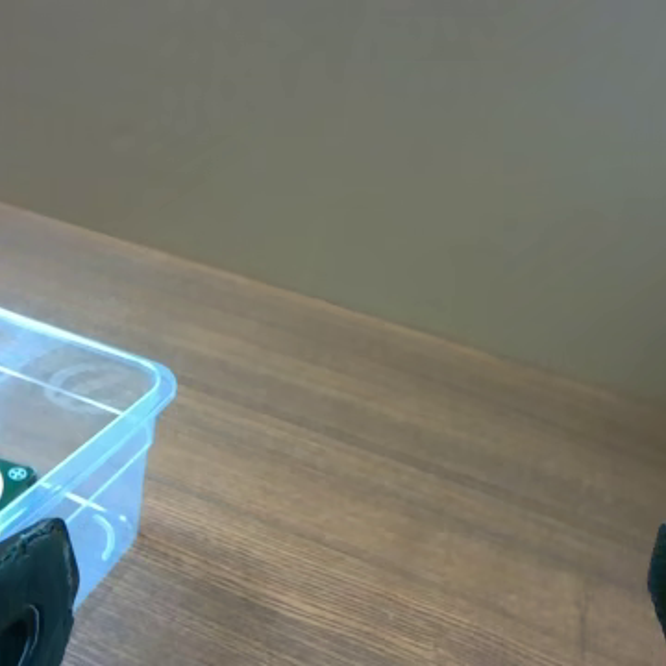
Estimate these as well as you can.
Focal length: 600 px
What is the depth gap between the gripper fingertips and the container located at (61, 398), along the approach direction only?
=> 20.6 cm.
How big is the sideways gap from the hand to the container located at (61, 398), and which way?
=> Left: 17.3 cm.
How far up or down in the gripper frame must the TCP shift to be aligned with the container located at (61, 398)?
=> Down: 9.6 cm.
